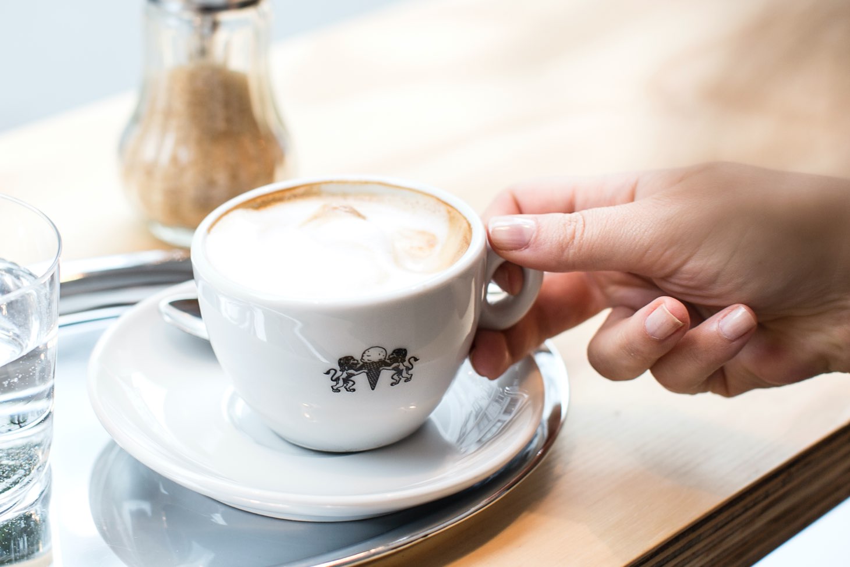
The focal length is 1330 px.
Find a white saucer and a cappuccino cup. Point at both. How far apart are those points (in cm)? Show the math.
White saucer: at (272, 469), depth ~ 42.0 cm
Cappuccino cup: at (346, 304), depth ~ 38.9 cm
Offset in the image plane ~ 5.8 cm
Depth offset = 42.0 - 38.9 = 3.1 cm
Distance = sqrt(offset in the image plane**2 + depth offset**2) = sqrt(5.8**2 + 3.1**2) = 6.6 cm
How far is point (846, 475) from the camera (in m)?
0.482
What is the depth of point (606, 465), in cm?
44.8
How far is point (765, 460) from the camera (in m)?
0.454
